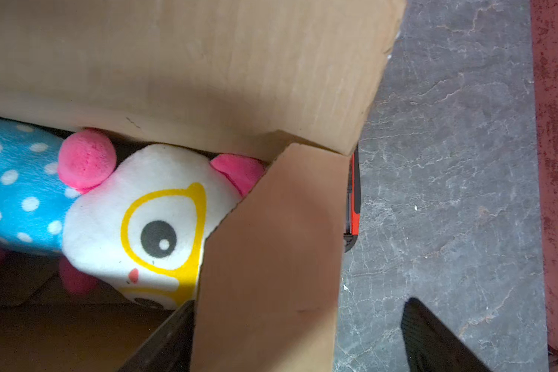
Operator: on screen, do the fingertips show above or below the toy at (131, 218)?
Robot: below
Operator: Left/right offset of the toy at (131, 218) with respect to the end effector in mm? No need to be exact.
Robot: 95 millimetres to the left
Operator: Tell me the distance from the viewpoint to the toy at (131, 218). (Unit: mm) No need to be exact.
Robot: 146 millimetres
